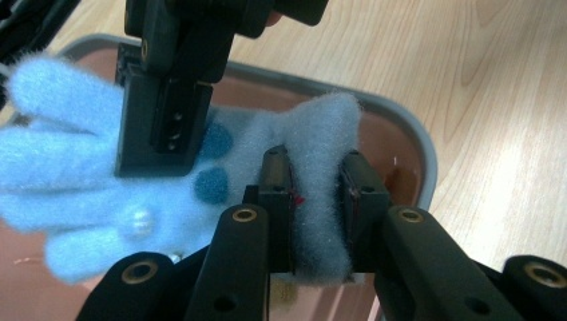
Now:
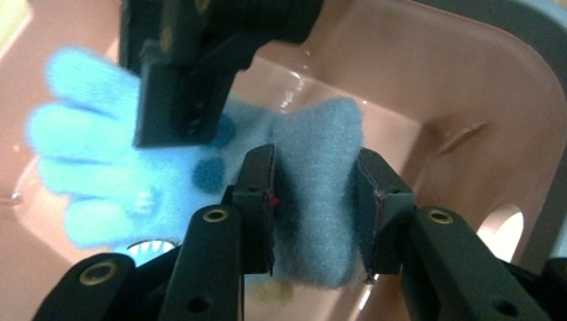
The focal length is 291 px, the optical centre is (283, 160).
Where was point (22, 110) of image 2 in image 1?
hidden
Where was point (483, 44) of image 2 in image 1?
[376, 123]
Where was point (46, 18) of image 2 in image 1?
hidden
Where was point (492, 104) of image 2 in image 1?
[398, 157]
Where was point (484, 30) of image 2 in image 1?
[372, 115]
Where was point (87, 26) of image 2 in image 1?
hidden
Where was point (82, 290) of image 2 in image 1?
on the gripper
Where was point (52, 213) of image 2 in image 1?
hidden
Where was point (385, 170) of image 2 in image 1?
on the gripper
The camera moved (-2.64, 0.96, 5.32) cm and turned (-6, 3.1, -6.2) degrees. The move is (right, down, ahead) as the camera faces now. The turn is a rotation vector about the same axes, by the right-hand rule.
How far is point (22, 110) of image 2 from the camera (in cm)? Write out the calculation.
Match in image 1: hidden, so can't triangulate
Depth: about 18.7 cm
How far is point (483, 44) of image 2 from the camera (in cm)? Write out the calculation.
Match in image 1: (376, 123)
Lens distortion: small
Corrected for the turn = (376, 123) rotated by (6, -3.1, 6.2) degrees = (365, 102)
Parallax in x = 365 - 483 = -118 px
Pixels from centre = 365 - 283 = 82 px
Depth = (focal length * move right - pixels from centre * move ahead) / parallax = (291 * (-2.64) - 82 * 5.32) / (-118) = (-768.24 - 436.24) / (-118) = -1204.48 / (-118) = 10.2 cm
